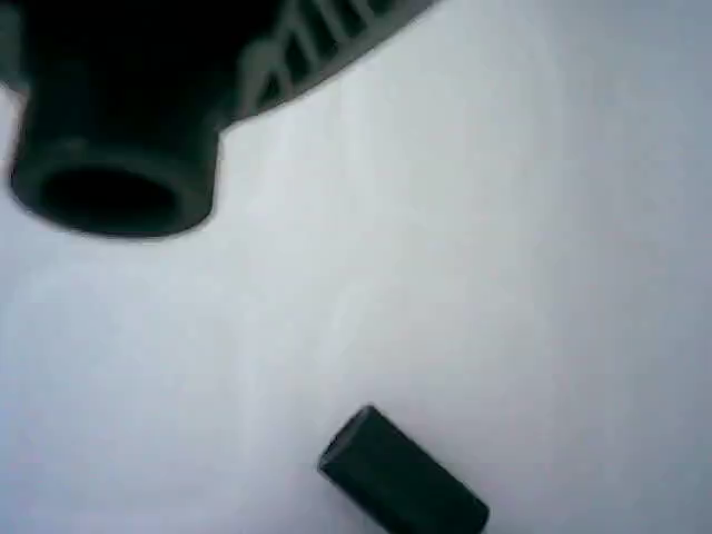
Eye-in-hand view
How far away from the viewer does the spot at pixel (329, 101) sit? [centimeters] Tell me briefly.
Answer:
24.4 cm or so.
